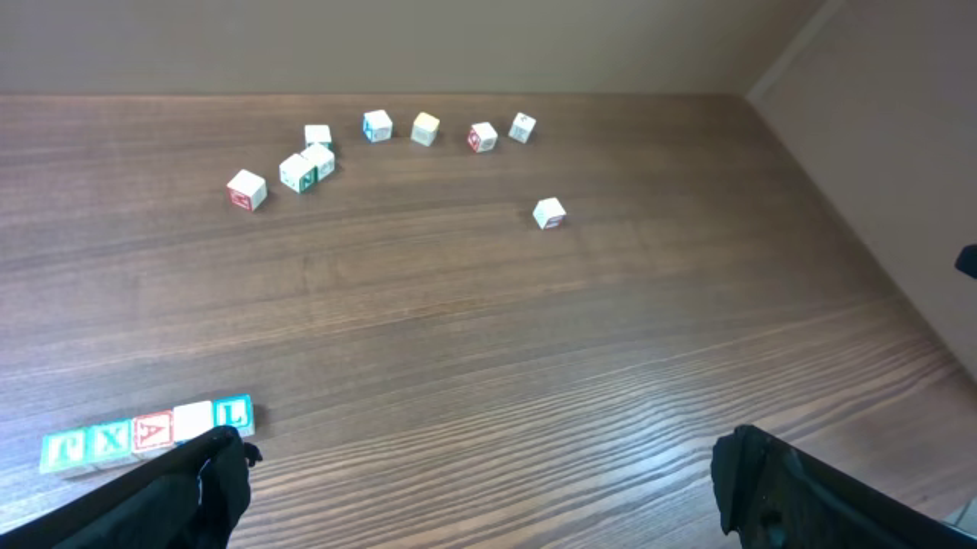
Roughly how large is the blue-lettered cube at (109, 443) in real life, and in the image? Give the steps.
Actual size ≈ 3.8 cm
Edges: (106, 422), (114, 467)
Apparent size = sqrt((114 - 106)^2 + (467 - 422)^2) = 46 px
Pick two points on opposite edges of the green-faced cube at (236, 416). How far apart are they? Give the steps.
Actual size ≈ 3.2 cm
Edges: (214, 416), (252, 416)
Apparent size = 252 - 214 = 38 px
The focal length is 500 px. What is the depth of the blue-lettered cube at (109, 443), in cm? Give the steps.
Depth = focal length * actual size / apparent size = 500 * 3.8 / 46 = 41.3 cm
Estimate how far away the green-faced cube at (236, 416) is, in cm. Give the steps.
Depth = focal length * actual size / apparent size = 500 * 3.2 / 38 = 42.1 cm
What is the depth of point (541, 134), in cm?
79.7
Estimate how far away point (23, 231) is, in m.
0.502
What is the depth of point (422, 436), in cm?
50.2
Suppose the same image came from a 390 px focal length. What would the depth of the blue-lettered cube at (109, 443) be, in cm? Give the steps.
Depth = focal length * actual size / apparent size = 390 * 3.8 / 46 = 32.2 cm
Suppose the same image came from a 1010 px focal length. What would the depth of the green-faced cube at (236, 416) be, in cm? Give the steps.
Depth = focal length * actual size / apparent size = 1010 * 3.2 / 38 = 85.1 cm
